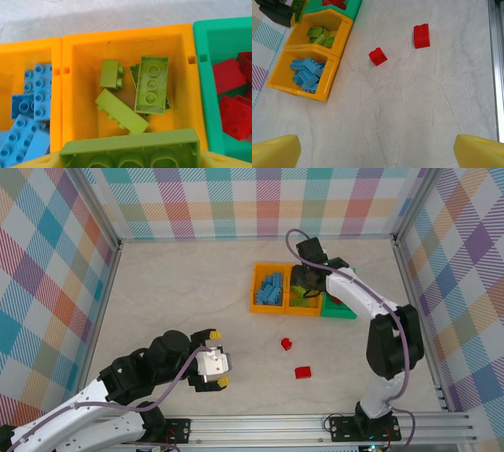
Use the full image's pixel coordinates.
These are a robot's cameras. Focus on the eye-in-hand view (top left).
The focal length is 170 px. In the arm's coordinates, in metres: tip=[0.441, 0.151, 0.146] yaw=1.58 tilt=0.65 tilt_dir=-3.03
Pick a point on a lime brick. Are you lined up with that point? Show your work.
Lime brick: pixel (131, 165)
Where the gripper would land if lowered straight down: (131, 160)
Gap right in the picture ~ 0.001 m
Gap up in the picture ~ -0.001 m
Picture right, in the arm's axes = (cos(yaw), sin(yaw)) = (cos(1.58), sin(1.58)) = (-0.009, 1.000)
Picture up, in the arm's axes = (-sin(yaw), cos(yaw)) = (-1.000, -0.009)
Move = gap right * picture right + gap up * picture up = 0.001 * (-0.009, 1.000) + (-0.001) * (-1.000, -0.009) = (0.001, 0.001) m
Goal = tip + move = (0.441, 0.151) + (0.001, 0.001) = (0.442, 0.152) m
Length of the move = sqrt(0.001**2 + 0.001**2) = 0.001 m
Lined up (within 0.02 m)? 0.001 < 0.02, so yes
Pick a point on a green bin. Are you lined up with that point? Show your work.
Green bin: pixel (219, 25)
Where the gripper would land if lowered straight down: (131, 160)
Gap right in the picture ~ 0.075 m
Gap up in the picture ~ 0.103 m
Picture right, in the arm's axes = (cos(yaw), sin(yaw)) = (cos(1.58), sin(1.58)) = (-0.009, 1.000)
Picture up, in the arm's axes = (-sin(yaw), cos(yaw)) = (-1.000, -0.009)
Move = gap right * picture right + gap up * picture up = 0.075 * (-0.009, 1.000) + 0.103 * (-1.000, -0.009) = (-0.104, 0.074) m
Goal = tip + move = (0.441, 0.151) + (-0.104, 0.074) = (0.337, 0.225) m
Length of the move = sqrt((-0.104)**2 + 0.074**2) = 0.128 m
Lined up (within 0.02 m)? 0.128 >= 0.02, so no
